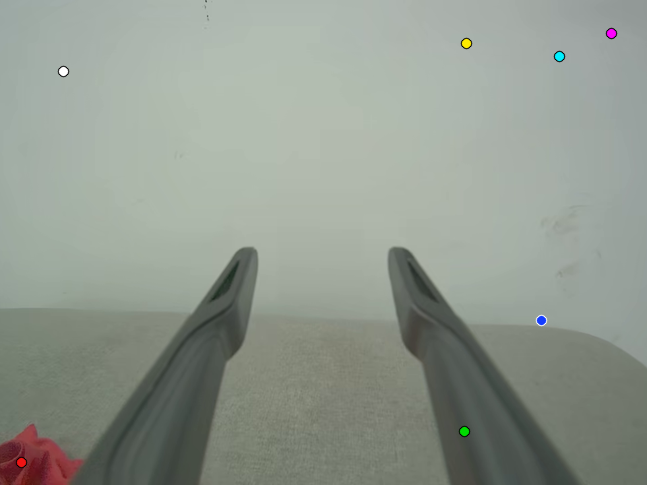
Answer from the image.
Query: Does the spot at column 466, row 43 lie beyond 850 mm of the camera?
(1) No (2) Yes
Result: 1
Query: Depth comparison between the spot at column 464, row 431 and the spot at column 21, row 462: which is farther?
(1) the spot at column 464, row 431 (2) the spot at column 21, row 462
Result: 2
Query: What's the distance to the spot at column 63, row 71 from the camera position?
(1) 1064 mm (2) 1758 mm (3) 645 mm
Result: 3
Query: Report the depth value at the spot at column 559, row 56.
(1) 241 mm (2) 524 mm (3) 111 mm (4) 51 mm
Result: 2
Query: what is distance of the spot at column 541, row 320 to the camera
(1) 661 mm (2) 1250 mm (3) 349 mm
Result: 1
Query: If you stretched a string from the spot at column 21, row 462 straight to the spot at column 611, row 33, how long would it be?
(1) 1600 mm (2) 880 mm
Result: 2
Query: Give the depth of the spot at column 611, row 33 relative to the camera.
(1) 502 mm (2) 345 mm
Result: 1
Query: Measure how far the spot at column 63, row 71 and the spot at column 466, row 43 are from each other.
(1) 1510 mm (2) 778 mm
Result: 2
